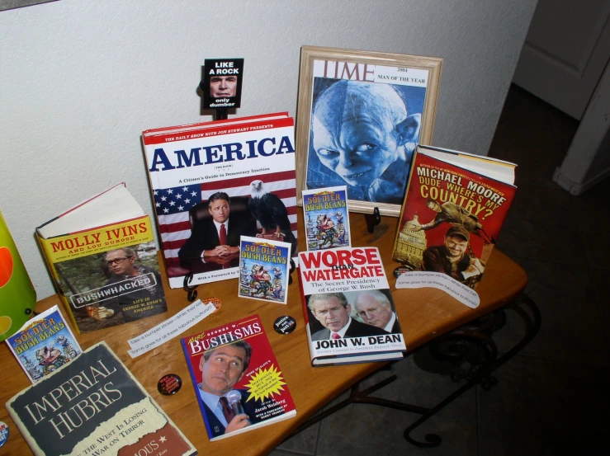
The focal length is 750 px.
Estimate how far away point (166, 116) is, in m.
1.249
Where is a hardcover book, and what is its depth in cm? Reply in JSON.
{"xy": [221, 191], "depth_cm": 122.1}
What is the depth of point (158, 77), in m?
1.196
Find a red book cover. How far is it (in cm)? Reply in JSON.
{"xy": [452, 212], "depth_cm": 123.7}
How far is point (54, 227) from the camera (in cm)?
110.2
